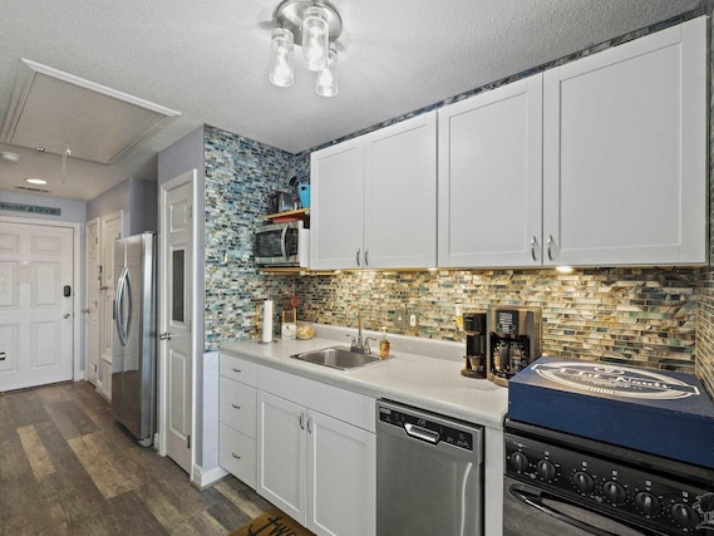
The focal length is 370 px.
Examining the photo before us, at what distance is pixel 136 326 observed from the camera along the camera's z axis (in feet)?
10.2

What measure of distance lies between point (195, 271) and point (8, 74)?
136 cm

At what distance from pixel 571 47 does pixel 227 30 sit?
4.86 ft

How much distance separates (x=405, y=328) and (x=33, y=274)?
487 cm

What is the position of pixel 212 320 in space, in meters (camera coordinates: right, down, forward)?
(-0.99, 0.36, 2.56)

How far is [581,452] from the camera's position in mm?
1084

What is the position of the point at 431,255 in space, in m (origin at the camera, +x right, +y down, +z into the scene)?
(0.36, -0.06, 1.81)

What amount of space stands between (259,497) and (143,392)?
1.38 meters

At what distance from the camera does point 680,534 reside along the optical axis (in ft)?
3.05

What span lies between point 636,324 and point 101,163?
160 inches

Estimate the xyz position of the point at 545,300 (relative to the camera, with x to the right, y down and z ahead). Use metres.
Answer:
(0.90, 0.16, 1.76)

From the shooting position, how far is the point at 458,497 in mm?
1341

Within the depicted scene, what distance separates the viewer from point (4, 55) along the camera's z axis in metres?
1.70

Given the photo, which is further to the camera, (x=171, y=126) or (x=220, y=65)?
(x=171, y=126)

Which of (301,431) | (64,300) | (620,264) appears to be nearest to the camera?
(620,264)

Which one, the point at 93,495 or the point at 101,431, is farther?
the point at 101,431

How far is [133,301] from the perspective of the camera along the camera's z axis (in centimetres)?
314

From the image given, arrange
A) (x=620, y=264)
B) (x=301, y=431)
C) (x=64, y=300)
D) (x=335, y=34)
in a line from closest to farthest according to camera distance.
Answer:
(x=620, y=264) → (x=335, y=34) → (x=301, y=431) → (x=64, y=300)

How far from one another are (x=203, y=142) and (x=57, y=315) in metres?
3.91

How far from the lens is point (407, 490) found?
149 cm

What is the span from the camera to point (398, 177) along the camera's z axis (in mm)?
1954

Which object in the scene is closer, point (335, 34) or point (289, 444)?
point (335, 34)

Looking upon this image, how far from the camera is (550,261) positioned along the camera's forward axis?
4.75 ft
